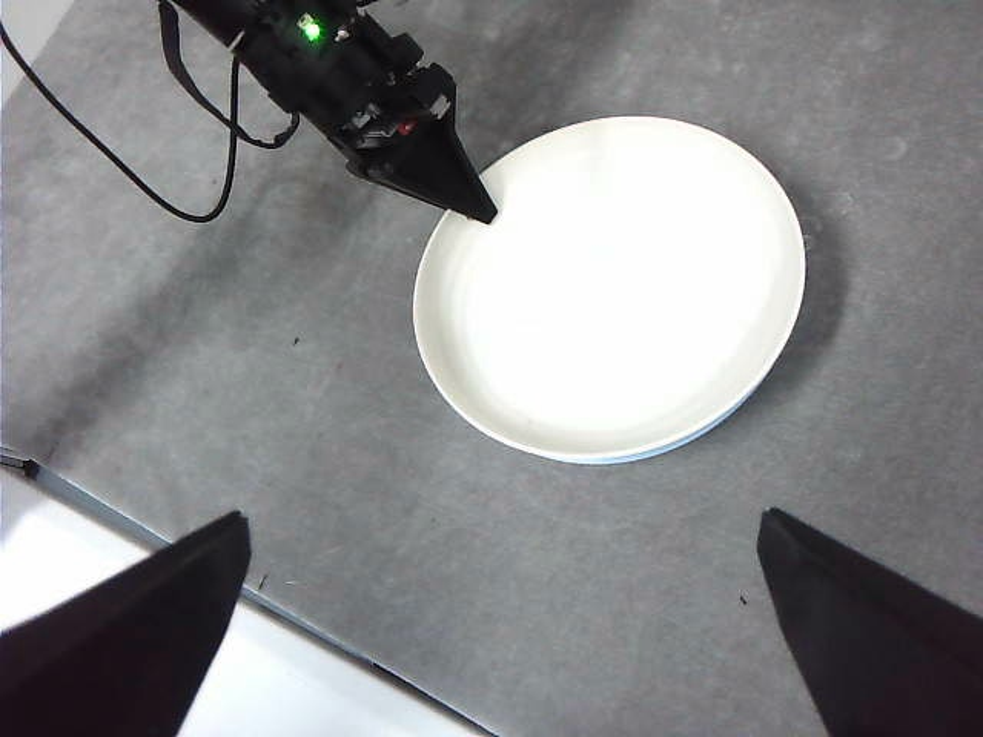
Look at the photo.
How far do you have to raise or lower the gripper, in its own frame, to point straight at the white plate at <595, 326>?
It's 4.8 centimeters down in the gripper's frame.
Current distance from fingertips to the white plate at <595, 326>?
The white plate at <595, 326> is 27.9 centimeters away.
